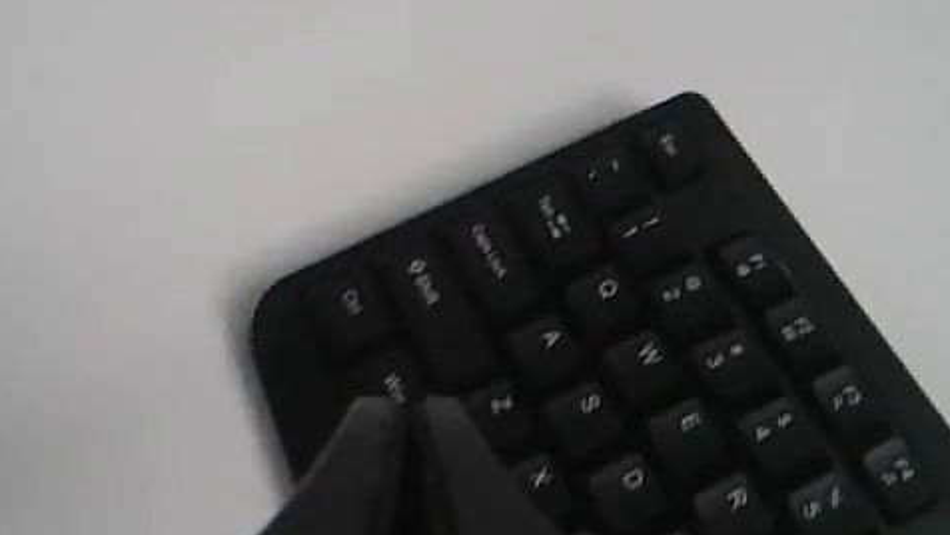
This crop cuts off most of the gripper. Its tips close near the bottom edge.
Q: am i left of the keyboard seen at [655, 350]
(yes/no)
A: Yes
